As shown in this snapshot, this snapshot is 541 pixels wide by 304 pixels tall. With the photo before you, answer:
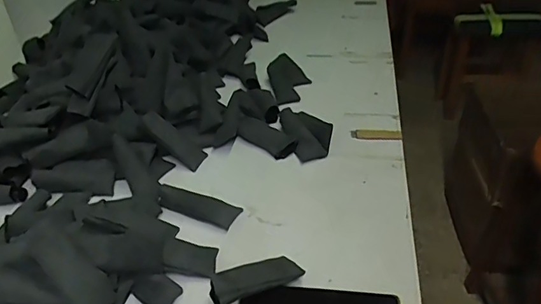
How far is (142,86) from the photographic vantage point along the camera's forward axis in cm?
72.4

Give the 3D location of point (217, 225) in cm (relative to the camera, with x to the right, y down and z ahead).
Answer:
(-6.6, 9.2, 58.9)

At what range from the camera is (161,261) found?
507mm

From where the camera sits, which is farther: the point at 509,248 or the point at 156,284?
the point at 509,248

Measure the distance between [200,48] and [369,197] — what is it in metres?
0.416

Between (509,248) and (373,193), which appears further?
(509,248)

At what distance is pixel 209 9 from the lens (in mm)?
972

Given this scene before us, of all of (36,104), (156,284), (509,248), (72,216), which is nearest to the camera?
(156,284)

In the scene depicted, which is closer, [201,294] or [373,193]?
[201,294]

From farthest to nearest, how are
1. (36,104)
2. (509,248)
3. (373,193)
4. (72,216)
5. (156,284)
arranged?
(509,248) → (36,104) → (373,193) → (72,216) → (156,284)

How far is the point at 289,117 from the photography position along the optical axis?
730 millimetres

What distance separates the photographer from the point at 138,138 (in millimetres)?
672

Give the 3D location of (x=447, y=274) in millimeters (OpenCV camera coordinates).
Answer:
(526, 365, 1405)

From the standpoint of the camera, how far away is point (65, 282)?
432 millimetres

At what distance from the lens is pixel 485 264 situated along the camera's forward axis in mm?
1314

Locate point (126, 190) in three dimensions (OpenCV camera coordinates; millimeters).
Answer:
(-199, 53, 652)

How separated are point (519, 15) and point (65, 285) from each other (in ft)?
5.238

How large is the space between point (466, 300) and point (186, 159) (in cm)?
103.5

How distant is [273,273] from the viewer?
0.502 m

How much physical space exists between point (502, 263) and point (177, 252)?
1121mm

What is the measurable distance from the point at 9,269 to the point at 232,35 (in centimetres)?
69.2

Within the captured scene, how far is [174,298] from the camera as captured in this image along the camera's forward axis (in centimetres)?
48.4

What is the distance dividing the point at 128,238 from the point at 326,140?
1.066ft
